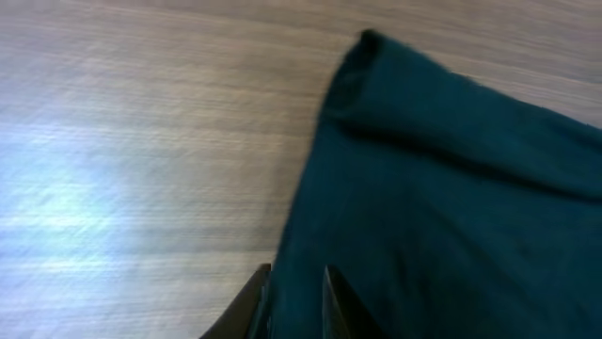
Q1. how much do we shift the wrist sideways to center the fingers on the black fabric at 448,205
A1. 9.5 centimeters to the right

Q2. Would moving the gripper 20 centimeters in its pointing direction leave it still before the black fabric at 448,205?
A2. no

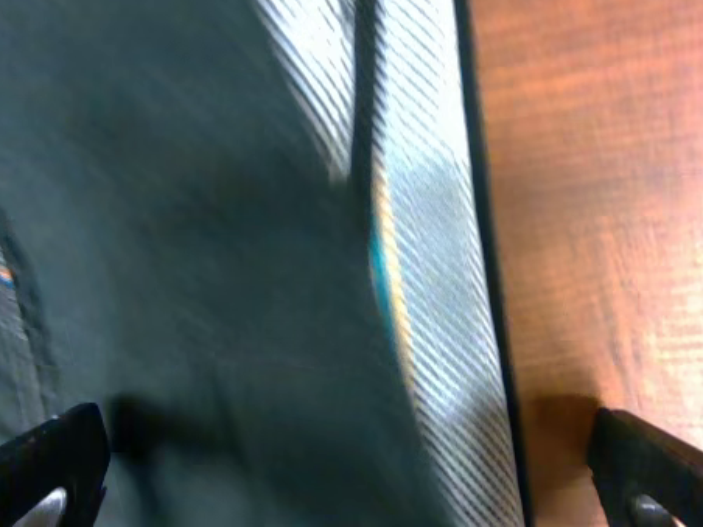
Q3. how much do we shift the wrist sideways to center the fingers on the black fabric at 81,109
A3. 5.9 centimeters to the left

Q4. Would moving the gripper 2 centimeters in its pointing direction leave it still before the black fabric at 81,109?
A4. yes

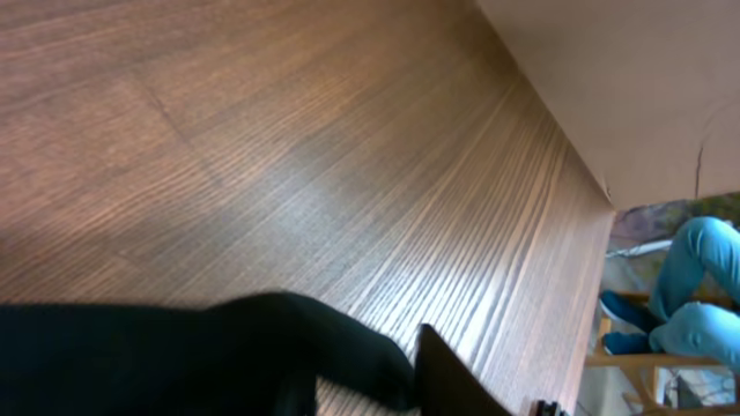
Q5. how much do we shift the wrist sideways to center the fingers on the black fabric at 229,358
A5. 7.9 centimeters to the left

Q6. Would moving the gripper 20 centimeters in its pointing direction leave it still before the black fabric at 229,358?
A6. no

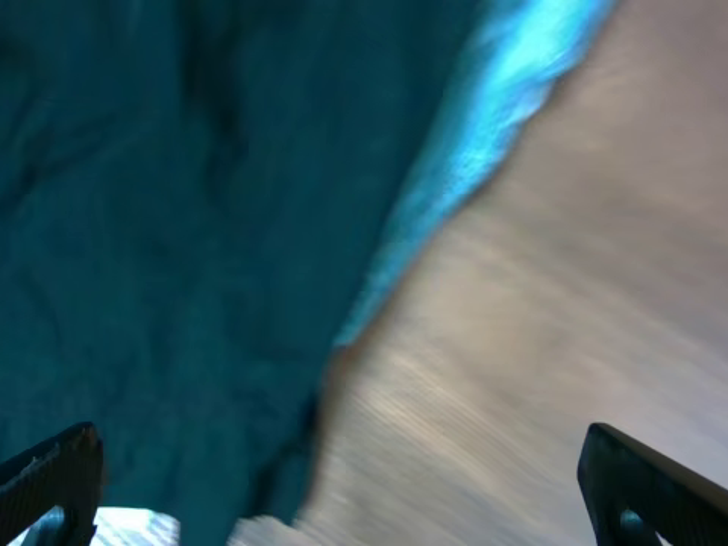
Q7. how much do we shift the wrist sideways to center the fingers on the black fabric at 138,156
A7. 8.7 centimeters to the left

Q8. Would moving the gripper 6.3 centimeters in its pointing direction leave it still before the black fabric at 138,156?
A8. yes

